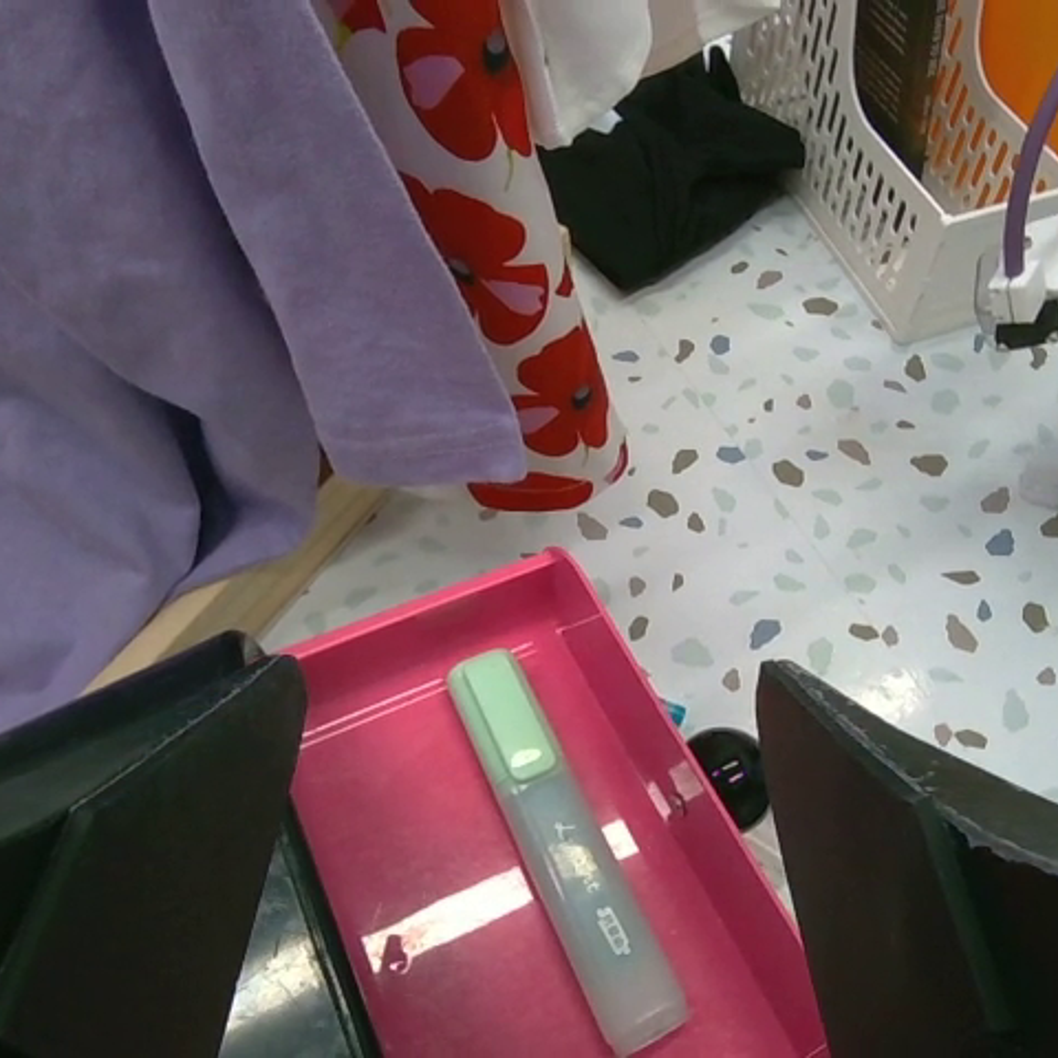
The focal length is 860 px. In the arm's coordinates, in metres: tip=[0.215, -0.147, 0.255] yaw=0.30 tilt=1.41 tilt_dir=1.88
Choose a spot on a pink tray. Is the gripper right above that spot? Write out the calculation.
Pink tray: at (461, 968)
Going straight down, the gripper lands at: (566, 832)
Offset right in the picture ~ -0.029 m
Offset up in the picture ~ -0.034 m
Picture right, in the arm's axes = (cos(yaw), sin(yaw)) = (cos(0.30), sin(0.30)) = (0.955, 0.296)
Picture up, in the arm's axes = (-sin(yaw), cos(yaw)) = (-0.296, 0.955)
Move = offset right * picture right + offset up * picture up = -0.029 * (0.955, 0.296) + (-0.034) * (-0.296, 0.955) = (-0.018, -0.041) m
Target = tip + move = (0.215, -0.147) + (-0.018, -0.041) = (0.197, -0.188) m
Length of the move = sqrt((-0.018)**2 + (-0.041)**2) = 0.045 m
Lined up (within 0.02 m)? 0.045 >= 0.02, so no
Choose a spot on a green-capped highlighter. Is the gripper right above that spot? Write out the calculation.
Green-capped highlighter: at (618, 959)
Going straight down, the gripper lands at: (566, 832)
Offset right in the picture ~ 0.013 m
Offset up in the picture ~ -0.033 m
Picture right, in the arm's axes = (cos(yaw), sin(yaw)) = (cos(0.30), sin(0.30)) = (0.955, 0.296)
Picture up, in the arm's axes = (-sin(yaw), cos(yaw)) = (-0.296, 0.955)
Move = offset right * picture right + offset up * picture up = 0.013 * (0.955, 0.296) + (-0.033) * (-0.296, 0.955) = (0.022, -0.028) m
Target = tip + move = (0.215, -0.147) + (0.022, -0.028) = (0.237, -0.175) m
Length of the move = sqrt(0.022**2 + (-0.028)**2) = 0.036 m
Lined up (within 0.02 m)? 0.036 >= 0.02, so no
